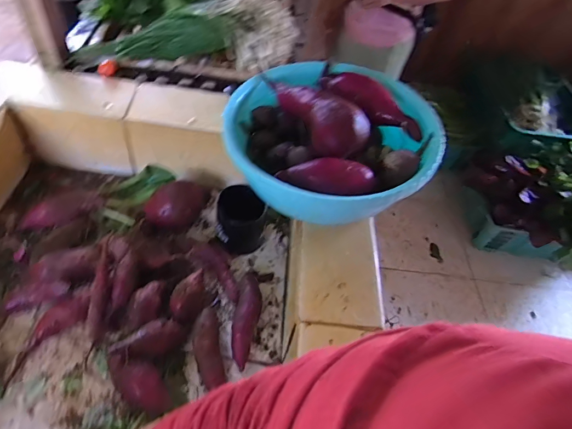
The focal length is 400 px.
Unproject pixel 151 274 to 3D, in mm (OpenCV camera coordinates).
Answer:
(-212, 94, 613)

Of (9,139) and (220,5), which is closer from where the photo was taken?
(9,139)

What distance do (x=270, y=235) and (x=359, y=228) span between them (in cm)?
21.3

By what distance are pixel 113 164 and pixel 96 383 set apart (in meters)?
0.39

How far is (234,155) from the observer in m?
0.48

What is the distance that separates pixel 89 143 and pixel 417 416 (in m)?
0.69

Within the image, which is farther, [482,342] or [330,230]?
[330,230]

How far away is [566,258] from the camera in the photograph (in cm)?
170.3

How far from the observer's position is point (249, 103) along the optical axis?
57.3 cm

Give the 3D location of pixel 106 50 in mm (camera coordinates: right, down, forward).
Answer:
(-340, -311, 707)

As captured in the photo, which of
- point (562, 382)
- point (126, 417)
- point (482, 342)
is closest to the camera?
point (562, 382)

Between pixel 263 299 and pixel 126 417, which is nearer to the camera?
pixel 126 417

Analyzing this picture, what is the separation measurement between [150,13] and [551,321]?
1.77 metres

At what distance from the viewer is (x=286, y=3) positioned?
0.98 meters

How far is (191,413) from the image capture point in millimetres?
300

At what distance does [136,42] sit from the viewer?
70.8 centimetres

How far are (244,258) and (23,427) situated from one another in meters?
0.36

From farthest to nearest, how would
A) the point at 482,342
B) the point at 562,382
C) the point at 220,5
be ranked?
the point at 220,5, the point at 482,342, the point at 562,382

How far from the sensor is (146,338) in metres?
0.50

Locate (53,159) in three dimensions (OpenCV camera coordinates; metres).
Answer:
(-0.440, -0.103, 0.712)

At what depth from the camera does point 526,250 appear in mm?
1736

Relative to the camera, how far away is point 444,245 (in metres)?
1.79

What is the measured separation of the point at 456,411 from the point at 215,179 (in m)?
0.60
